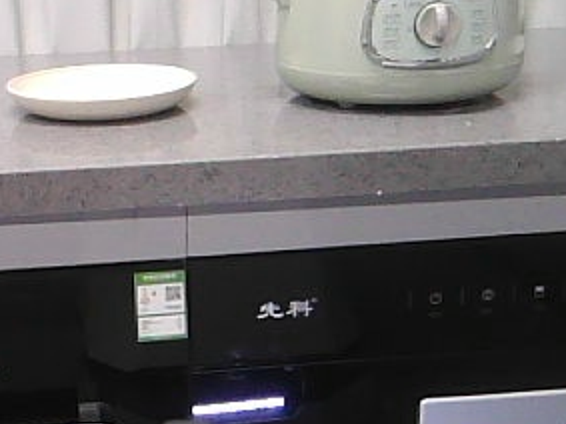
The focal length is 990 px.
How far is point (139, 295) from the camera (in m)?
0.87
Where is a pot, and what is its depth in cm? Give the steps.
Position in the image: (427, 31)
Edges: (279, 34), (523, 24)
Size in pixels = sqrt((523 - 279)^2 + (34 - 24)^2) = 244 px
Physical size: about 22.9 cm
Distance = focal length * physical size / size in pixels = 990 * 22.9 / 244 = 92.9 cm
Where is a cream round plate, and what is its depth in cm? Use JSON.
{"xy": [121, 101], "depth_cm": 94.5}
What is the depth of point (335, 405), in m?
0.92
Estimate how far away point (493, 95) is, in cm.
101.8
